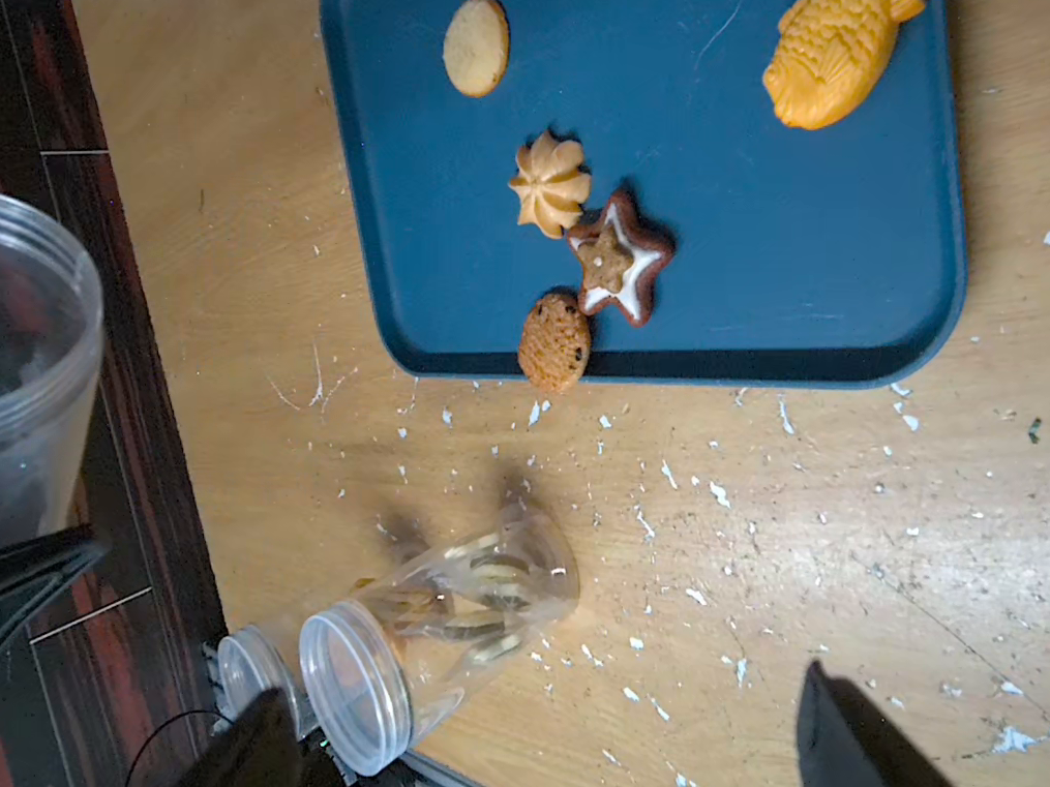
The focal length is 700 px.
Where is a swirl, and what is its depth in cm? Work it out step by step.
Location: (548, 185)
Edge pixels: (534, 225), (566, 141)
Apparent size = √((566 - 534)² + (225 - 141)²) = 90 px
Real size ≈ 3.6 cm
Depth = focal length · real size / apparent size = 700 · 3.6 / 90 = 28.0 cm
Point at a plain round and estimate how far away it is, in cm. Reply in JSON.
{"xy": [476, 46], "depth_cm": 31.9}
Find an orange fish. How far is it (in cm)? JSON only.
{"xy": [841, 19], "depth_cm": 20.5}
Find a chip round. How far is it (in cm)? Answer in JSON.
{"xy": [552, 344], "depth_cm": 30.9}
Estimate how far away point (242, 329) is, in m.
0.567
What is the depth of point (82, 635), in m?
0.714
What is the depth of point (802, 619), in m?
0.271
